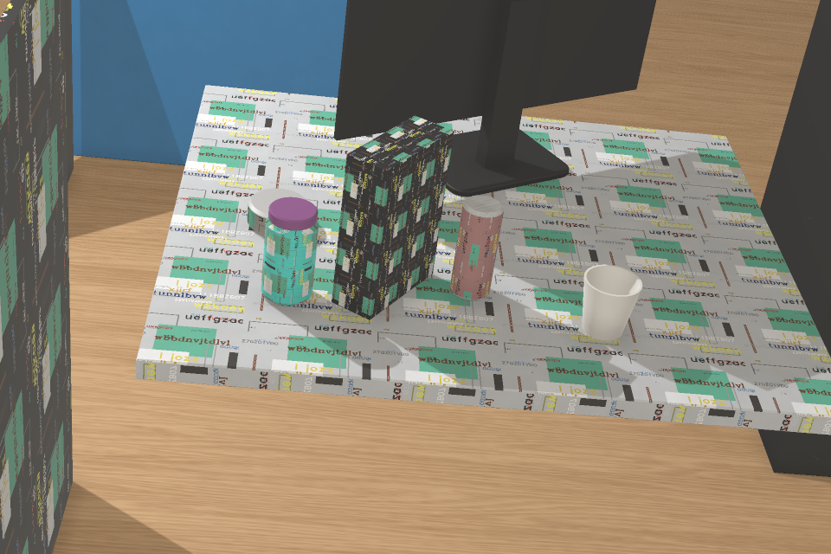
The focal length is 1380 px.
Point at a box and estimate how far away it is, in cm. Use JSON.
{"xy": [390, 215], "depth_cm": 168.8}
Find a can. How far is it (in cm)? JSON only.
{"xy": [476, 248], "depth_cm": 176.9}
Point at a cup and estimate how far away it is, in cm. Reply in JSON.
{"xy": [608, 300], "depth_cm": 173.2}
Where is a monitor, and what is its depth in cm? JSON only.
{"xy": [485, 74], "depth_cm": 205.6}
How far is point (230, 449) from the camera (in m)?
2.874
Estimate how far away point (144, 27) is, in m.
3.652
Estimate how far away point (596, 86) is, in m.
2.197
